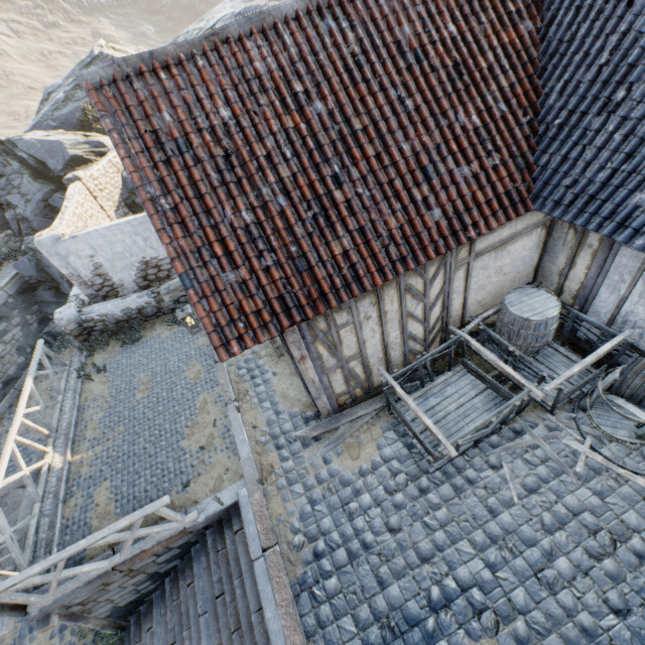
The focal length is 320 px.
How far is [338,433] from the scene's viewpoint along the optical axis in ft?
21.0

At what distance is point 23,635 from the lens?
8.16m

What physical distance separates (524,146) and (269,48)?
423cm

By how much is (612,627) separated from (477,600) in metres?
1.52

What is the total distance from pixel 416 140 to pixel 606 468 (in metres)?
5.93

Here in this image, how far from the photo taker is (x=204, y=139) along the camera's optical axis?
456 cm

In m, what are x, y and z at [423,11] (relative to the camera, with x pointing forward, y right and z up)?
(5.17, 1.62, 4.98)

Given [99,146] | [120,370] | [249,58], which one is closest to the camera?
[249,58]

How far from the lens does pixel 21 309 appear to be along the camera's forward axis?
15.4 m

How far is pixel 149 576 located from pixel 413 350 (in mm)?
7166

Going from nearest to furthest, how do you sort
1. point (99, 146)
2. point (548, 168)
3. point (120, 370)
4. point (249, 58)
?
1. point (249, 58)
2. point (548, 168)
3. point (120, 370)
4. point (99, 146)

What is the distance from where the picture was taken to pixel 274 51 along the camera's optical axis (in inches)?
187

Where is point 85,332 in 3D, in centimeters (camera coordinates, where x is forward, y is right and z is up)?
(1019, -750, -30)

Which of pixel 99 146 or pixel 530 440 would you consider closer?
pixel 530 440

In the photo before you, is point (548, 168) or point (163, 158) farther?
point (548, 168)

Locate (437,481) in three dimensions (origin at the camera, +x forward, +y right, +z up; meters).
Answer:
(5.48, 1.96, -2.70)

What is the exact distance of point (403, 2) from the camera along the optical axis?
5.07 metres

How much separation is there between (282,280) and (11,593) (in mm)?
6446

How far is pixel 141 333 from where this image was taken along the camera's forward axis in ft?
33.4

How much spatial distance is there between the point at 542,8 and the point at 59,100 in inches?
913

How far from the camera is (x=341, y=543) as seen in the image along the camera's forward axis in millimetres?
5184

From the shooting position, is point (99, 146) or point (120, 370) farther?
point (99, 146)

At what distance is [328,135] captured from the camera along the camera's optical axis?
4.79m
